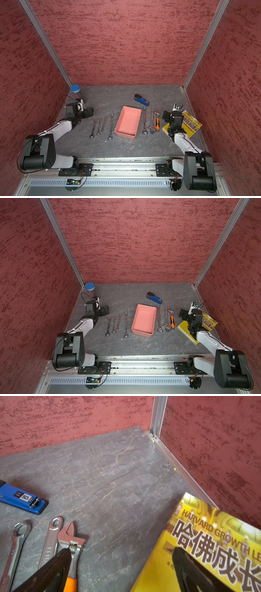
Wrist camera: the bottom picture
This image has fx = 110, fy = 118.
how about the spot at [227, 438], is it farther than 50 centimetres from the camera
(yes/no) no
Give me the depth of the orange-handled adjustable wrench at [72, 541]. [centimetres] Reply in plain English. The range from the camera to the orange-handled adjustable wrench at [72, 541] is 19.6 centimetres.
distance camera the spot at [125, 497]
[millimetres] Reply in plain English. The z-distance from the camera to the spot at [125, 497] is 266 millimetres.
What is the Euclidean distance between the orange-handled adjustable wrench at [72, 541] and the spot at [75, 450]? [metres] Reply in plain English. The distance of the orange-handled adjustable wrench at [72, 541] from the spot at [75, 450] is about 0.298 metres.
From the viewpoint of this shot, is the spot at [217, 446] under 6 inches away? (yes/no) no
